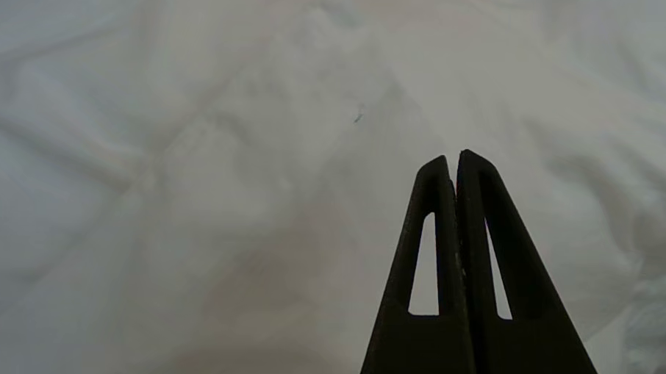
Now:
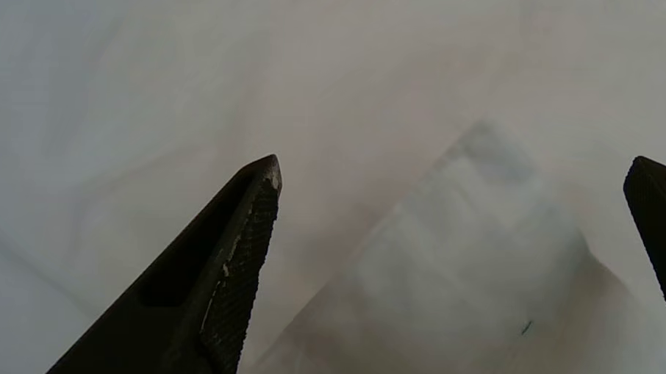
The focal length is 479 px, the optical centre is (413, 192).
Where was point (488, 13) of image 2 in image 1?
out of view
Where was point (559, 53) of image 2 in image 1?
out of view
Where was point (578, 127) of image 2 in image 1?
[397, 45]
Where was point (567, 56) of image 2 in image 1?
[389, 0]
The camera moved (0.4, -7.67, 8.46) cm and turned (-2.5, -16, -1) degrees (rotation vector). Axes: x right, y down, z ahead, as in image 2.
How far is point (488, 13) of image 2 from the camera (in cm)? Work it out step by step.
Match in image 1: out of view, so can't triangulate
Estimated depth ≈ 21.3 cm
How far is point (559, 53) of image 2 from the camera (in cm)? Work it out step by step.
Match in image 1: out of view, so can't triangulate
Estimated depth ≈ 20.7 cm
